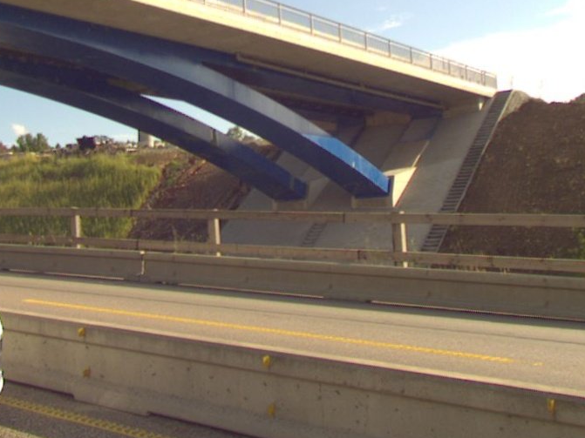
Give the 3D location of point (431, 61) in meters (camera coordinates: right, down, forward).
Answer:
(7.11, -8.06, 46.91)

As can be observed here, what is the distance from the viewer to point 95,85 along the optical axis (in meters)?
35.6

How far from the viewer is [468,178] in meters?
47.6

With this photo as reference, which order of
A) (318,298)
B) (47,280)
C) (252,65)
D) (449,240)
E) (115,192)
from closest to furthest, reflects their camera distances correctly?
(318,298), (47,280), (252,65), (449,240), (115,192)

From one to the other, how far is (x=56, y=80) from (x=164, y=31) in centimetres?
606

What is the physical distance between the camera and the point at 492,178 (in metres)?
46.7

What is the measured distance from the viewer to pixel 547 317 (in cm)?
1113

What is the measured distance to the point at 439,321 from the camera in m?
10.4

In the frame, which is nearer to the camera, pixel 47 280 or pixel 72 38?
pixel 47 280

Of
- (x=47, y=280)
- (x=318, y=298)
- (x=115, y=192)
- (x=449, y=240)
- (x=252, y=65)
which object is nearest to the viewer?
(x=318, y=298)

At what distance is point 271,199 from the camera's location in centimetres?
5050

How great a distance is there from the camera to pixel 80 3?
2605cm

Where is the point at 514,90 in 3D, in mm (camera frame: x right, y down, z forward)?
(12921, -7443, 53995)

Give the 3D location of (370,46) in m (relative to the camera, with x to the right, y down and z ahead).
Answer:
(3.55, -7.79, 41.01)

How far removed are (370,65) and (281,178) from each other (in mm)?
9727

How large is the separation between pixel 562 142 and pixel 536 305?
38.2 meters

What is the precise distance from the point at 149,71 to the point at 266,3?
5494 mm

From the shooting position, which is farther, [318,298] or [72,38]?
[72,38]

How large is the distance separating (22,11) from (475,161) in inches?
1150

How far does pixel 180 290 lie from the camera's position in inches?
539

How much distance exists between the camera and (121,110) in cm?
3721

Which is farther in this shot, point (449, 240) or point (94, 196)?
point (94, 196)

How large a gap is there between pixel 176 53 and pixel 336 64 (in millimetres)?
9360
